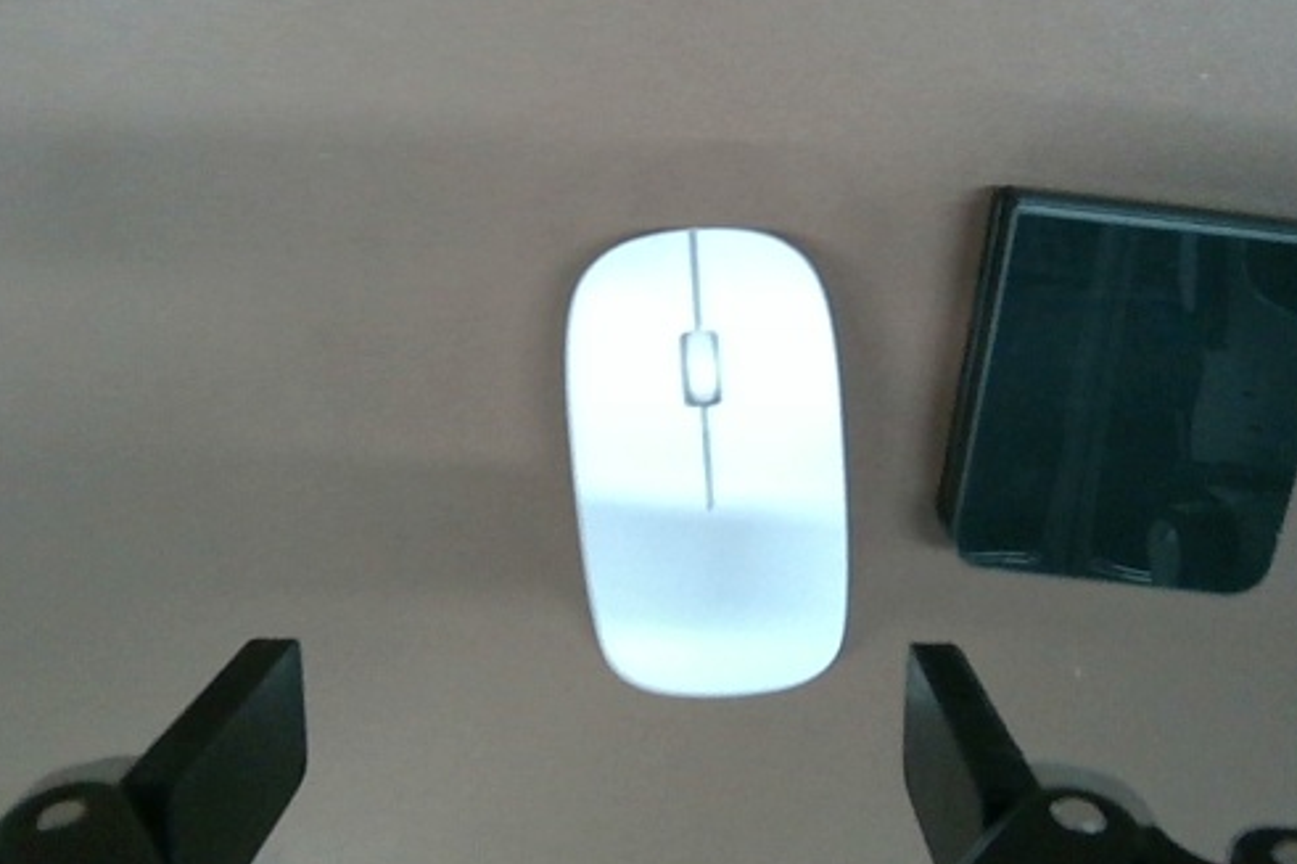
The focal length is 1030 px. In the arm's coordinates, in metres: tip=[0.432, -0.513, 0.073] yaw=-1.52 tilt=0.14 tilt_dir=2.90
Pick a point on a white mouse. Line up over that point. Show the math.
White mouse: at (706, 461)
Going straight down, the gripper lands at: (632, 535)
Offset right in the image ≈ 0.016 m
Offset up in the image ≈ 0.017 m
Image right, in the arm's axes = (cos(yaw), sin(yaw)) = (cos(-1.52), sin(-1.52)) = (0.051, -0.999)
Image up, in the arm's axes = (-sin(yaw), cos(yaw)) = (0.999, 0.051)
Move = offset right × image right + offset up × image up = 0.016 × (0.051, -0.999) + 0.017 × (0.999, 0.051) = (0.018, -0.015) m
Target = tip + move = (0.432, -0.513) + (0.018, -0.015) = (0.450, -0.528) m
Length of the move = √(0.018² + (-0.015)²) = 0.023 m
Lined up before the move (within 0.02 m)? 0.023 ≥ 0.02, so no
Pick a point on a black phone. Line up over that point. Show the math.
Black phone: at (1147, 387)
Going straight down, the gripper lands at: (632, 535)
Offset right in the image ≈ 0.111 m
Offset up in the image ≈ 0.030 m
Image right, in the arm's axes = (cos(yaw), sin(yaw)) = (cos(-1.52), sin(-1.52)) = (0.051, -0.999)
Image up, in the arm's axes = (-sin(yaw), cos(yaw)) = (0.999, 0.051)
Move = offset right × image right + offset up × image up = 0.111 × (0.051, -0.999) + 0.030 × (0.999, 0.051) = (0.036, -0.109) m
Target = tip + move = (0.432, -0.513) + (0.036, -0.109) = (0.468, -0.622) m
Length of the move = √(0.036² + (-0.109)²) = 0.115 m
Lined up before the move (within 0.02 m)? 0.115 ≥ 0.02, so no
